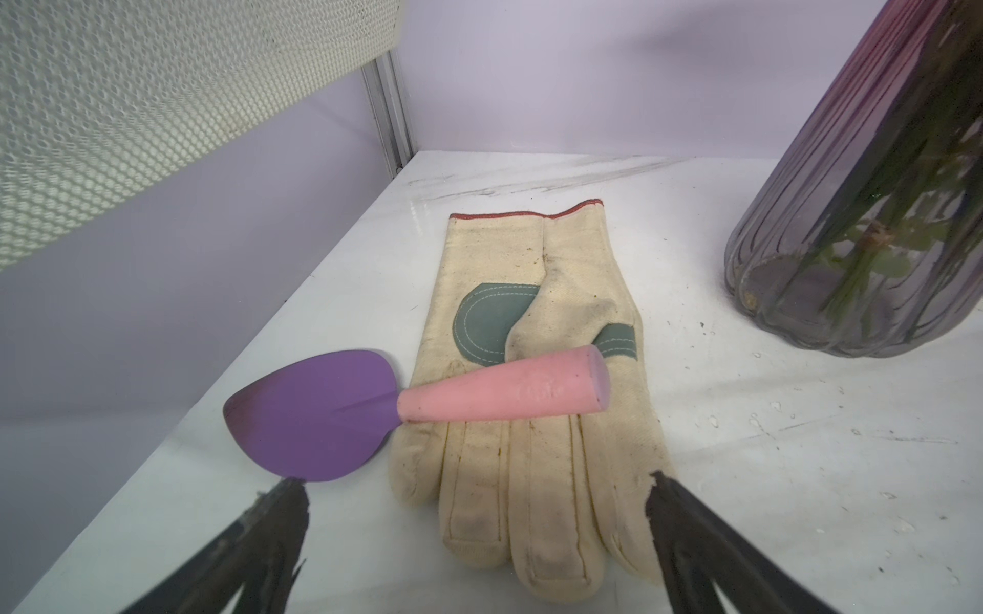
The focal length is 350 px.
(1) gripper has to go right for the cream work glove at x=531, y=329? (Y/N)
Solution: Y.
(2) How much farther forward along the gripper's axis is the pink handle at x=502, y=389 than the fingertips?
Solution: Roughly 5.8 centimetres.
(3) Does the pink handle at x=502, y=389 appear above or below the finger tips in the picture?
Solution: Above.
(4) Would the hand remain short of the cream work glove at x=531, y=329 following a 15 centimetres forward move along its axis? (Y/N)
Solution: N.
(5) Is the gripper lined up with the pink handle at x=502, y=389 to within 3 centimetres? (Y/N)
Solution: Y.
